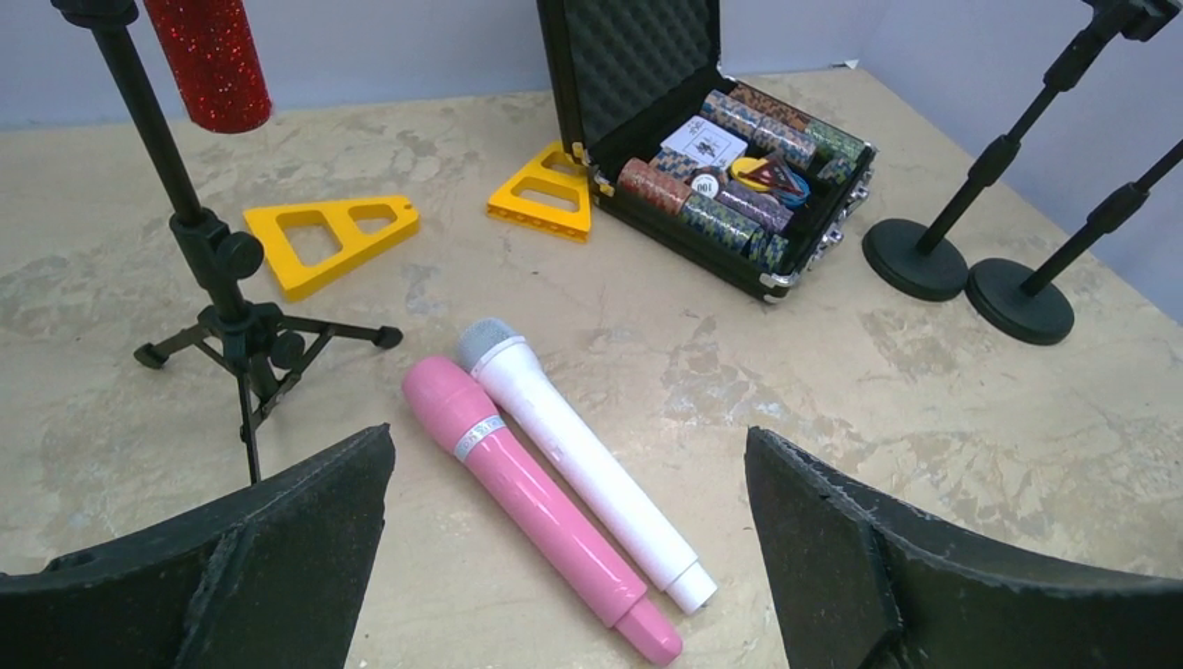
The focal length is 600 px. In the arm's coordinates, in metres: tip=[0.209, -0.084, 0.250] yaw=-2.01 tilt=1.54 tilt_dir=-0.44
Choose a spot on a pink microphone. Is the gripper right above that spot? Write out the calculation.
Pink microphone: at (537, 502)
Going straight down, the gripper lands at: (506, 658)
Offset right in the image ≈ 0.009 m
Offset up in the image ≈ 0.078 m
Image right, in the arm's axes = (cos(yaw), sin(yaw)) = (cos(-2.01), sin(-2.01)) = (-0.425, -0.905)
Image up, in the arm's axes = (-sin(yaw), cos(yaw)) = (0.905, -0.425)
Move = offset right × image right + offset up × image up = 0.009 × (-0.425, -0.905) + 0.078 × (0.905, -0.425) = (0.067, -0.041) m
New position = tip + move = (0.209, -0.084) + (0.067, -0.041) = (0.276, -0.125) m
Distance to move = √(0.067² + (-0.041)²) = 0.079 m
Lined up (within 0.02 m)? 0.079 ≥ 0.02, so no
